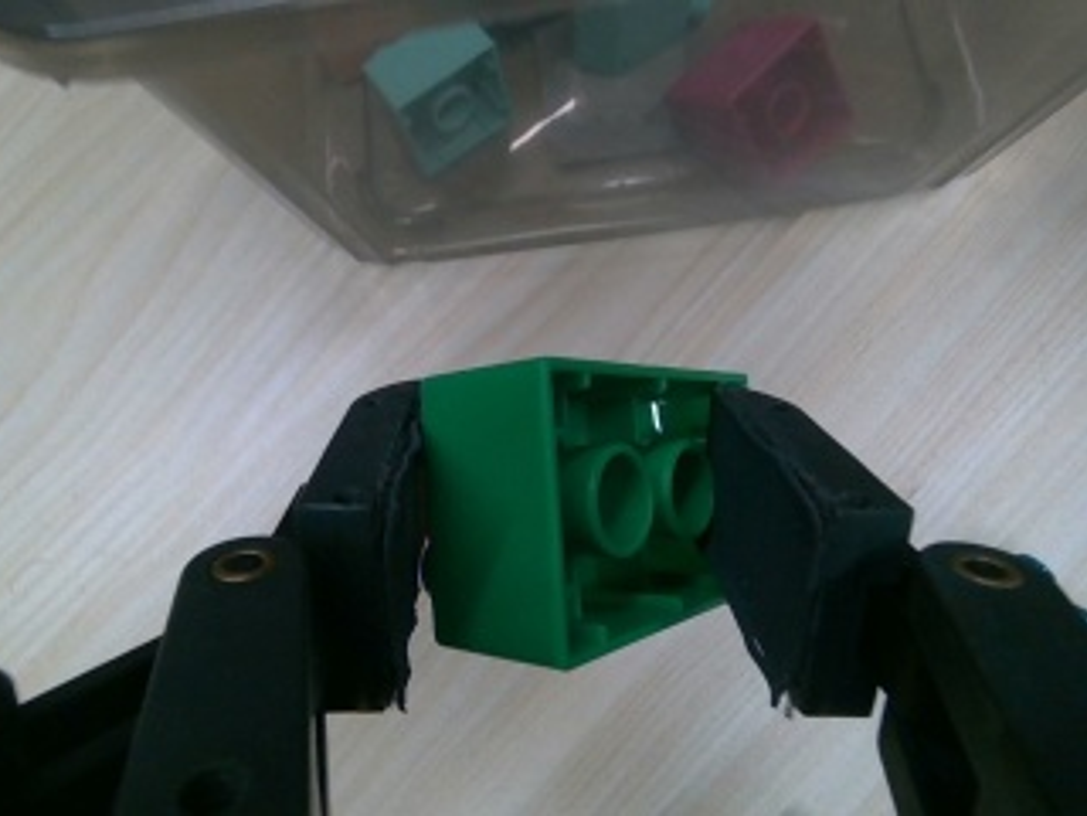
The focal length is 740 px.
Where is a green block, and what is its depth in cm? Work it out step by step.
Location: (568, 467)
Edges: (558, 668), (584, 363)
Apparent size = √((584 - 558)² + (668 - 363)²) = 306 px
Real size ≈ 3.5 cm
Depth = focal length · real size / apparent size = 740 · 3.5 / 306 = 8.5 cm
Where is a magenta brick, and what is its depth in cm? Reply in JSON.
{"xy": [759, 103], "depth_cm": 14.6}
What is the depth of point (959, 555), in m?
0.069
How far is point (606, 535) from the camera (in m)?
0.090
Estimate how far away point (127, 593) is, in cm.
21.2
